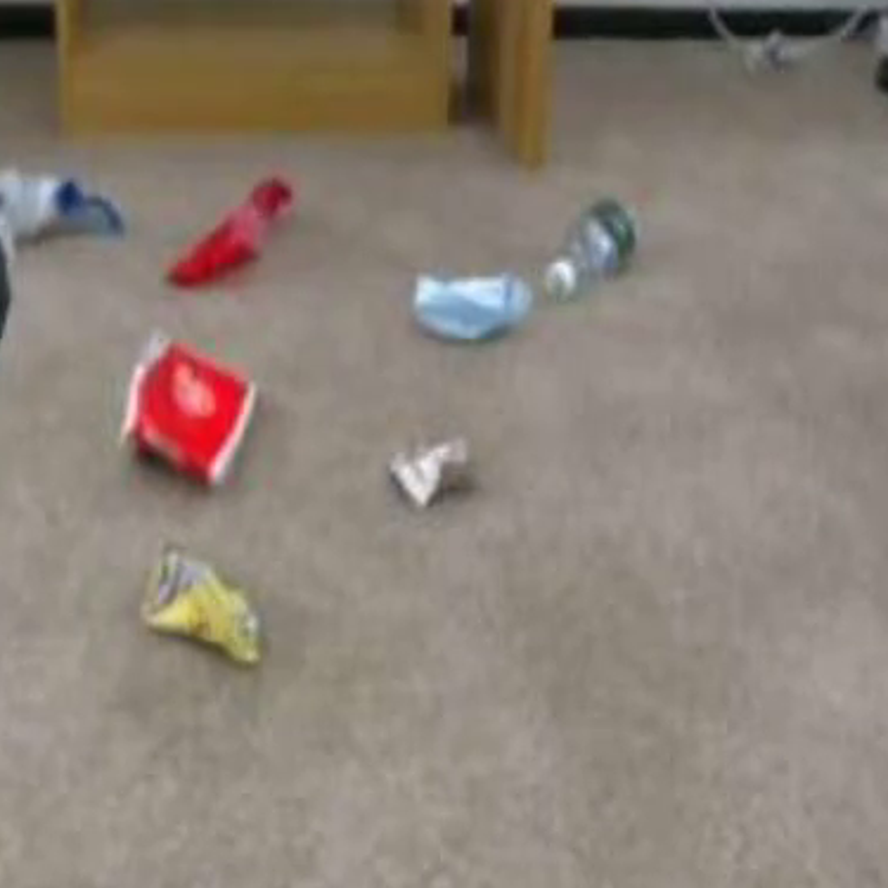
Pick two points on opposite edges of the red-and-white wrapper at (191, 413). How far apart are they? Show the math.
Real span ≈ 10.1 cm
Endpoints: (130, 384), (241, 437)
Apparent span = √((241 - 130)² + (437 - 384)²) = 123 px
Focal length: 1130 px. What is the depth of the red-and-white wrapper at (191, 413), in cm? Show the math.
Distance from the camera = focal length × real span / apparent span = 1130 × 10.1 / 123 = 92.8 cm
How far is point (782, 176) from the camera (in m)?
1.66
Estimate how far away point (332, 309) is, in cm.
124.9
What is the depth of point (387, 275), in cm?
132.4
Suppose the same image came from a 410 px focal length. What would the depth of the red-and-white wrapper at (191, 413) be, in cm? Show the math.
Distance from the camera = focal length × real span / apparent span = 410 × 10.1 / 123 = 33.7 cm
